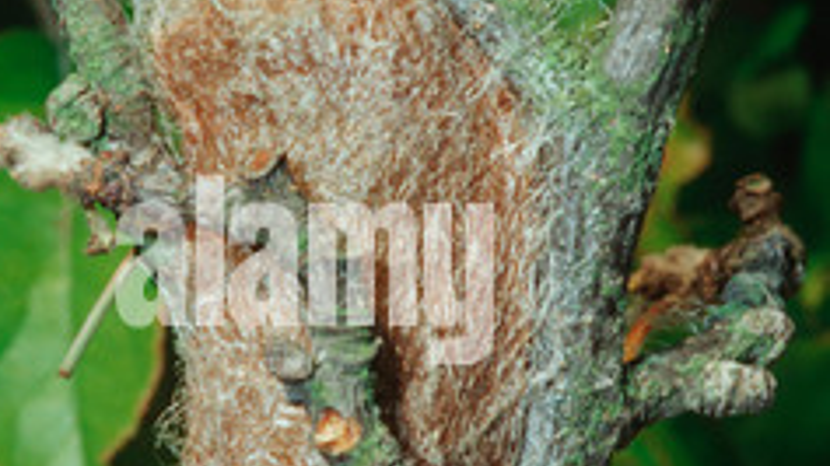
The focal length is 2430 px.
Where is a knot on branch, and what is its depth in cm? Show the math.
Location: (716, 317)
Edges: (632, 436), (779, 197)
Size in the image = sqrt((779 - 632)^2 + (436 - 197)^2) = 281 px
True size: about 1.4 cm
Distance = focal length * true size / size in the image = 2430 * 1.4 / 281 = 12.1 cm
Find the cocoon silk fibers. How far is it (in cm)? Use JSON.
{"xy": [341, 134], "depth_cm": 11.7}
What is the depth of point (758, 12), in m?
0.20
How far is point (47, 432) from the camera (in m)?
0.16
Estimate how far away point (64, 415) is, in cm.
15.7
